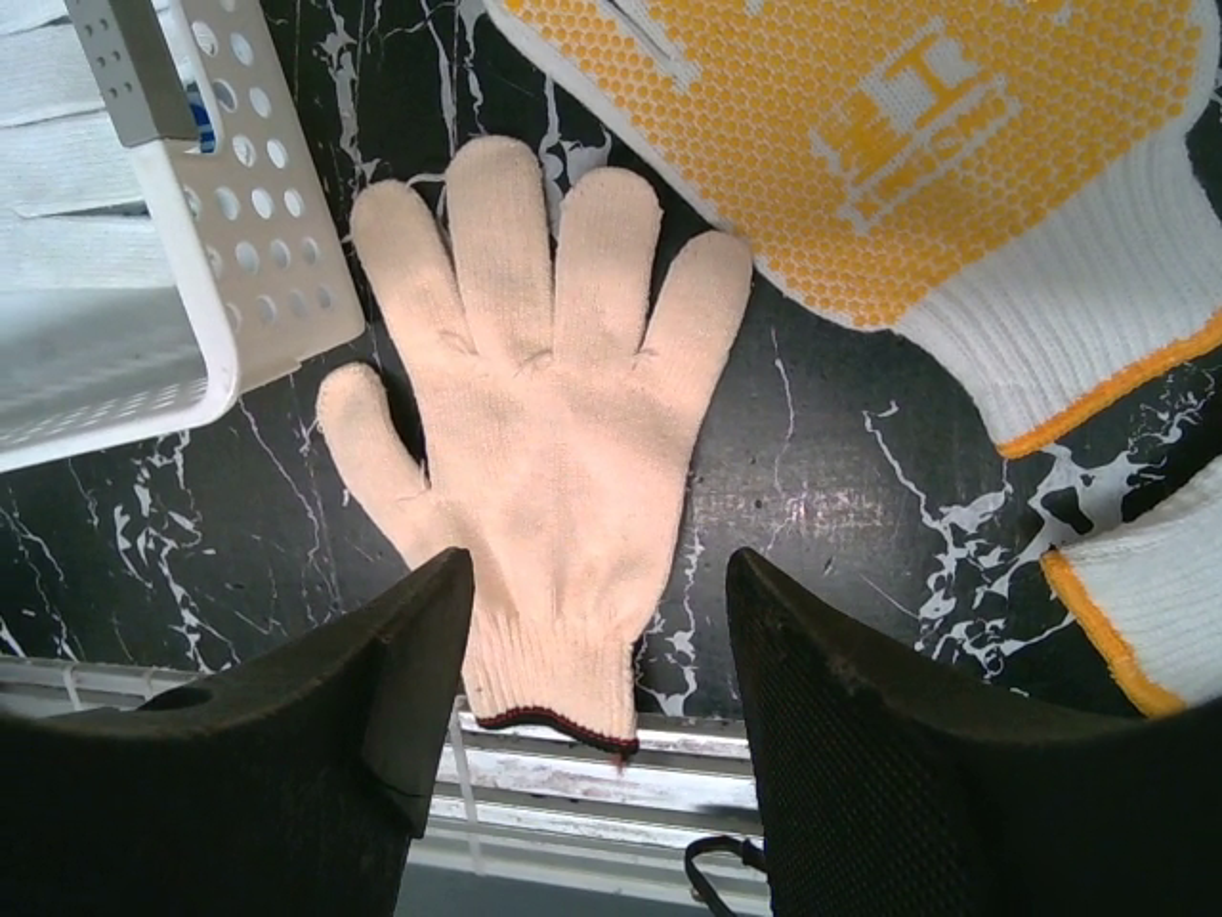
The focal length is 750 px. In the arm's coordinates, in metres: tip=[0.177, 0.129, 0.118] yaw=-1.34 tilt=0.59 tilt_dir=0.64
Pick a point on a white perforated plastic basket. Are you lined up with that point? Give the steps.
White perforated plastic basket: at (104, 367)
Spot straight below the gripper: (686, 431)
Error right in the picture: about -0.234 m
Error up in the picture: about 0.008 m
Picture right, in the arm's axes = (cos(yaw), sin(yaw)) = (cos(-1.34), sin(-1.34)) = (0.229, -0.973)
Picture up, in the arm's axes = (-sin(yaw), cos(yaw)) = (0.973, 0.229)
Move = error right * picture right + error up * picture up = -0.234 * (0.229, -0.973) + 0.008 * (0.973, 0.229) = (-0.046, 0.230) m
New position = tip + move = (0.177, 0.129) + (-0.046, 0.230) = (0.131, 0.359) m
Length of the move = sqrt((-0.046)^2 + 0.230^2) = 0.235 m
Lined up (within 0.02 m)? 0.235 >= 0.02, so no
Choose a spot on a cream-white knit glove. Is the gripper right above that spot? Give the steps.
Cream-white knit glove: at (562, 409)
Spot straight below the gripper: (686, 431)
Error right in the picture: about -0.041 m
Error up in the picture: about 0.005 m
Picture right, in the arm's axes = (cos(yaw), sin(yaw)) = (cos(-1.34), sin(-1.34)) = (0.229, -0.973)
Picture up, in the arm's axes = (-sin(yaw), cos(yaw)) = (0.973, 0.229)
Move = error right * picture right + error up * picture up = -0.041 * (0.229, -0.973) + 0.005 * (0.973, 0.229) = (-0.005, 0.041) m
New position = tip + move = (0.177, 0.129) + (-0.005, 0.041) = (0.172, 0.170) m
Length of the move = sqrt((-0.005)^2 + 0.041^2) = 0.041 m
Lined up (within 0.02 m)? 0.041 >= 0.02, so no
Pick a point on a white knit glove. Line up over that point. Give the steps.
White knit glove: at (1138, 583)
Spot straight below the gripper: (686, 431)
Error right in the picture: about 0.136 m
Error up in the picture: about -0.035 m
Picture right, in the arm's axes = (cos(yaw), sin(yaw)) = (cos(-1.34), sin(-1.34)) = (0.229, -0.973)
Picture up, in the arm's axes = (-sin(yaw), cos(yaw)) = (0.973, 0.229)
Move = error right * picture right + error up * picture up = 0.136 * (0.229, -0.973) + (-0.035) * (0.973, 0.229) = (-0.003, -0.140) m
New position = tip + move = (0.177, 0.129) + (-0.003, -0.140) = (0.174, -0.011) m
Length of the move = sqrt((-0.003)^2 + (-0.140)^2) = 0.140 m
Lined up before moving (within 0.02 m)? 0.140 >= 0.02, so no
